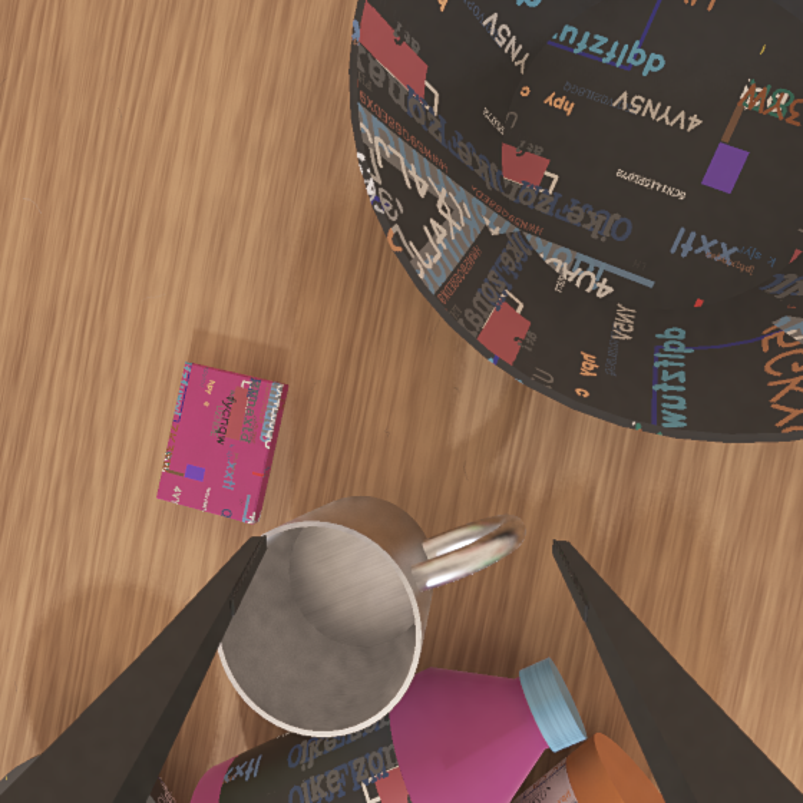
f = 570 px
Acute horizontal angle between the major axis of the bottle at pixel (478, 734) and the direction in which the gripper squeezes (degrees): 28 deg
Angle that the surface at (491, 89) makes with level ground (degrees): 53 deg
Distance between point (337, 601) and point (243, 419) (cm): 9.4 centimetres
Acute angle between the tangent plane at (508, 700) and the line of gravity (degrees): 32 deg
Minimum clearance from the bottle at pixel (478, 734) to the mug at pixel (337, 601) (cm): 0.9 centimetres
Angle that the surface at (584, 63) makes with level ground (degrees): 0 deg
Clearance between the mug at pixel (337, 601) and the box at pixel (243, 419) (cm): 2.0 centimetres
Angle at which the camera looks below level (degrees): 81 deg
